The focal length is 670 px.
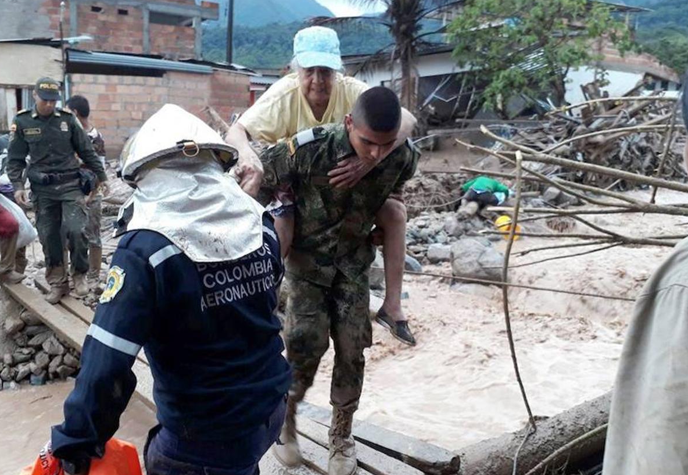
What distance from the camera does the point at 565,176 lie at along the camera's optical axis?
1239 centimetres

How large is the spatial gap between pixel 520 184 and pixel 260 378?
3.10 feet

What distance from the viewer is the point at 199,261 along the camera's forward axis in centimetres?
178

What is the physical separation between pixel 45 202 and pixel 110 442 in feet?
15.4

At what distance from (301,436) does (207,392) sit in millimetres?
1551

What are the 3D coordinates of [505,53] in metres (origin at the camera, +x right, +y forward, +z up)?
(3.91, 16.16, 4.44)

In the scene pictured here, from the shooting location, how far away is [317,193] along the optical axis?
284cm

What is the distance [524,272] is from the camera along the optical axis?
819 centimetres

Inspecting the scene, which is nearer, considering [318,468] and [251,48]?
[318,468]

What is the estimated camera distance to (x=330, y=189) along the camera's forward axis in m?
2.82

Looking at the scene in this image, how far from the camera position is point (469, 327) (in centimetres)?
716

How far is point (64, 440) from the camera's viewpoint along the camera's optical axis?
1659 millimetres

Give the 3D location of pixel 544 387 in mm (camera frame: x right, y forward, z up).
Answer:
(1693, 5595, -1264)

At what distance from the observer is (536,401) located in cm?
533

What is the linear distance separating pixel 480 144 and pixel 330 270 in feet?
48.3

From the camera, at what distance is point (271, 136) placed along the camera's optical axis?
3.01 meters

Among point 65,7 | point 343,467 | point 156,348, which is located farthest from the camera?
point 65,7

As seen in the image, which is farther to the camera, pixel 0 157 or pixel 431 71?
pixel 431 71

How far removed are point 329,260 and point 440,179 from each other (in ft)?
37.4

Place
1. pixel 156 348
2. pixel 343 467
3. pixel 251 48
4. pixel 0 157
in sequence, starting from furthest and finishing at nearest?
pixel 251 48 > pixel 0 157 > pixel 343 467 > pixel 156 348

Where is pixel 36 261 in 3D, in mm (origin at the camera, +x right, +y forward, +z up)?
(-4121, 8927, -328)

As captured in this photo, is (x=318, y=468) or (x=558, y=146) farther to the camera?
(x=318, y=468)

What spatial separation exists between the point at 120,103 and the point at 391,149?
12657mm
